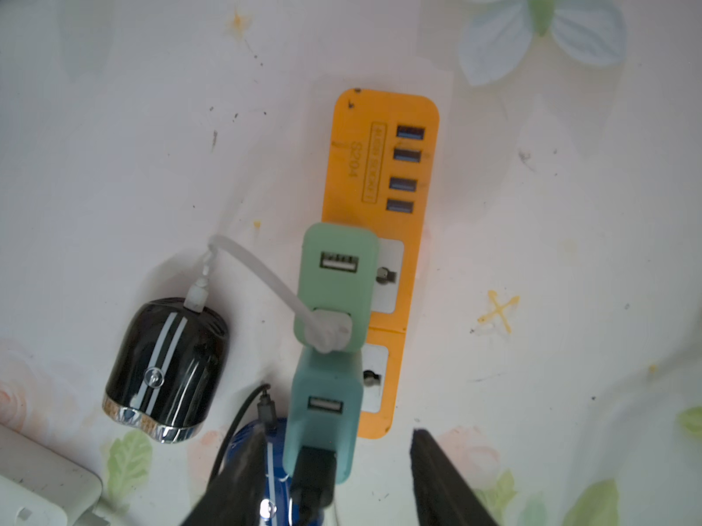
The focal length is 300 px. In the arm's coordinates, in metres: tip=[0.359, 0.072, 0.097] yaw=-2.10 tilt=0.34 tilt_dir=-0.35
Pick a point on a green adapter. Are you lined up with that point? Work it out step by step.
Green adapter: at (338, 282)
Spot straight below the gripper: (342, 422)
Offset right in the picture ~ -0.003 m
Offset up in the picture ~ 0.043 m
Picture right, in the arm's axes = (cos(yaw), sin(yaw)) = (cos(-2.10), sin(-2.10)) = (-0.505, -0.863)
Picture up, in the arm's axes = (-sin(yaw), cos(yaw)) = (0.863, -0.505)
Move = offset right * picture right + offset up * picture up = -0.003 * (-0.505, -0.863) + 0.043 * (0.863, -0.505) = (0.039, -0.019) m
New position = tip + move = (0.359, 0.072) + (0.039, -0.019) = (0.398, 0.053) m
Length of the move = sqrt(0.039**2 + (-0.019)**2) = 0.043 m
Lined up (within 0.02 m)? 0.043 >= 0.02, so no
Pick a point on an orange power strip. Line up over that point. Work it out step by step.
Orange power strip: at (377, 158)
Spot straight below the gripper: (342, 422)
Offset right in the picture ~ 0.013 m
Offset up in the picture ~ 0.095 m
Picture right, in the arm's axes = (cos(yaw), sin(yaw)) = (cos(-2.10), sin(-2.10)) = (-0.505, -0.863)
Picture up, in the arm's axes = (-sin(yaw), cos(yaw)) = (0.863, -0.505)
Move = offset right * picture right + offset up * picture up = 0.013 * (-0.505, -0.863) + 0.095 * (0.863, -0.505) = (0.075, -0.059) m
New position = tip + move = (0.359, 0.072) + (0.075, -0.059) = (0.434, 0.013) m
Length of the move = sqrt(0.075**2 + (-0.059)**2) = 0.095 m
Lined up before the move (within 0.02 m)? 0.095 >= 0.02, so no
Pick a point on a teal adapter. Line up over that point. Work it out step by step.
Teal adapter: at (326, 392)
Spot straight below the gripper: (342, 422)
Offset right in the picture ~ -0.006 m
Offset up in the picture ~ 0.009 m
Picture right, in the arm's axes = (cos(yaw), sin(yaw)) = (cos(-2.10), sin(-2.10)) = (-0.505, -0.863)
Picture up, in the arm's axes = (-sin(yaw), cos(yaw)) = (0.863, -0.505)
Move = offset right * picture right + offset up * picture up = -0.006 * (-0.505, -0.863) + 0.009 * (0.863, -0.505) = (0.011, 0.001) m
New position = tip + move = (0.359, 0.072) + (0.011, 0.001) = (0.370, 0.073) m
Length of the move = sqrt(0.011**2 + 0.001**2) = 0.011 m
Lined up before the move (within 0.02 m)? 0.011 < 0.02, so yes
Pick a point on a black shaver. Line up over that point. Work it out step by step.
Black shaver: at (166, 369)
Spot straight below the gripper: (342, 422)
Offset right in the picture ~ -0.099 m
Offset up in the picture ~ -0.008 m, ignoring height (the point only appears above the landing spot because of the viewpoint)
Picture right, in the arm's axes = (cos(yaw), sin(yaw)) = (cos(-2.10), sin(-2.10)) = (-0.505, -0.863)
Picture up, in the arm's axes = (-sin(yaw), cos(yaw)) = (0.863, -0.505)
Move = offset right * picture right + offset up * picture up = -0.099 * (-0.505, -0.863) + (-0.008) * (0.863, -0.505) = (0.043, 0.089) m
New position = tip + move = (0.359, 0.072) + (0.043, 0.089) = (0.402, 0.161) m
Length of the move = sqrt(0.043**2 + 0.089**2) = 0.099 m
Lined up before the move (within 0.02 m)? 0.099 >= 0.02, so no
